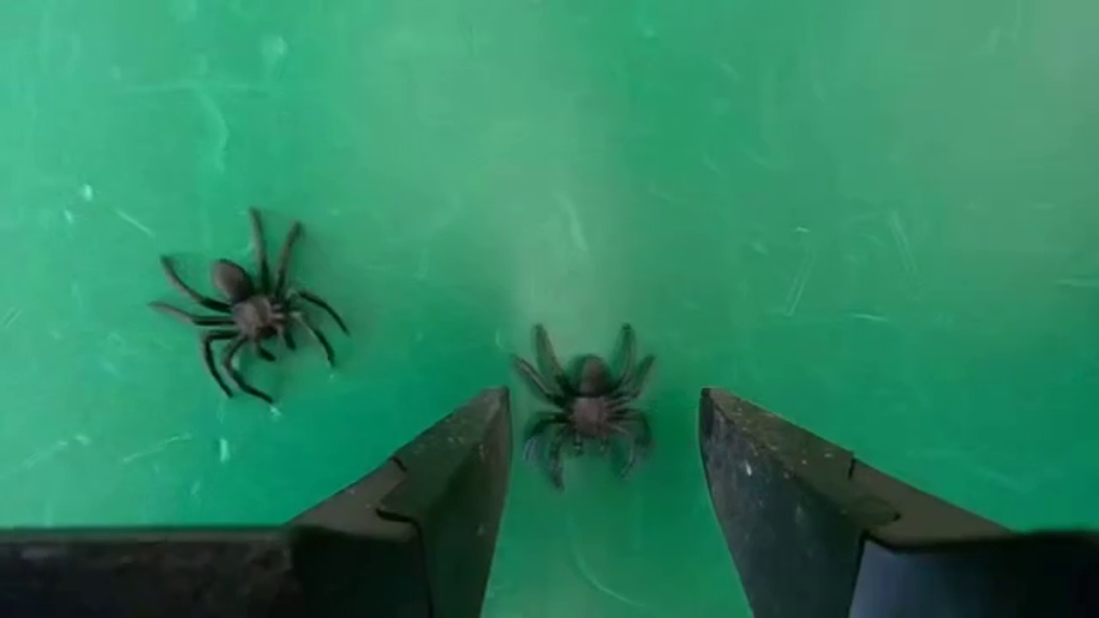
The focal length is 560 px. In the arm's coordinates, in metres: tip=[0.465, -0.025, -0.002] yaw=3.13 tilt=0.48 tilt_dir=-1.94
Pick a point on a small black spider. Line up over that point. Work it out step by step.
Small black spider: pixel (586, 414)
Spot straight below the gripper: (603, 410)
Offset right in the picture ≈ -0.003 m
Offset up in the picture ≈ -0.001 m
Picture right, in the arm's axes = (cos(yaw), sin(yaw)) = (cos(3.13), sin(3.13)) = (-1.000, 0.012)
Picture up, in the arm's axes = (-sin(yaw), cos(yaw)) = (-0.012, -1.000)
Move = offset right × picture right + offset up × picture up = -0.003 × (-1.000, 0.012) + (-0.001) × (-0.012, -1.000) = (0.003, 0.001) m
New position = tip + move = (0.465, -0.025) + (0.003, 0.001) = (0.468, -0.024) m
Length of the move = √(0.003² + 0.001²) = 0.003 m
Lined up before the move (within 0.02 m)? 0.003 < 0.02, so yes
